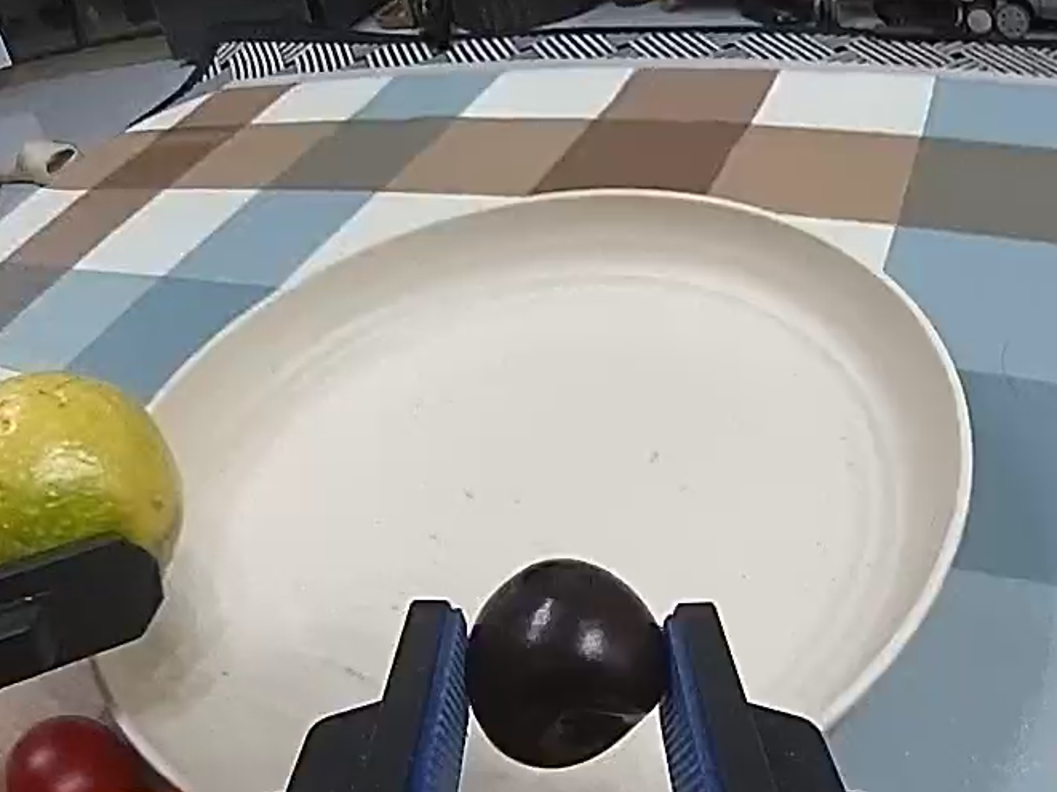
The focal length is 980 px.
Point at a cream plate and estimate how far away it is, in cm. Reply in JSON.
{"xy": [677, 392], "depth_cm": 24.8}
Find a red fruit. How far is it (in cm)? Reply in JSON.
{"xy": [64, 760], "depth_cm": 16.7}
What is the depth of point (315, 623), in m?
0.215
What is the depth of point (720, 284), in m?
0.268
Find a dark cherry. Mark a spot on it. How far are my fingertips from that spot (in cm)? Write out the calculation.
Where the fingertips would meet: at (567, 668), depth ~ 12.9 cm
Dark cherry: at (571, 666), depth ~ 11.6 cm
Ahead = object depth - fingertip depth = 11.6 - 12.9 = -1.3 cm
Right of the fingertips ~ 0.0 cm
Down from the fingertips ~ -0.4 cm
Distance = sqrt(ahead**2 + right**2 + down**2) = sqrt((-1.3)**2 + 0.0**2 + (-0.4)**2) = 1.4 cm
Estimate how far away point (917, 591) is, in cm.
16.2
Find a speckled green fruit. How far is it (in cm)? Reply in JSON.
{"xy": [47, 464], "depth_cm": 17.0}
